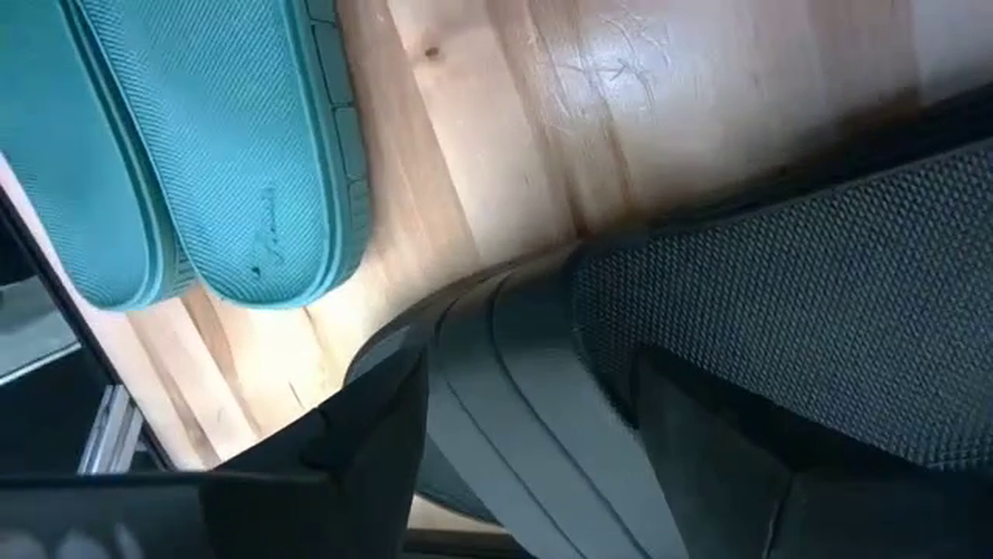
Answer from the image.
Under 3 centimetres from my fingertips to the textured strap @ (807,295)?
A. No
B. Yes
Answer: A
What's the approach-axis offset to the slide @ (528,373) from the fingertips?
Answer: 0.7 centimetres
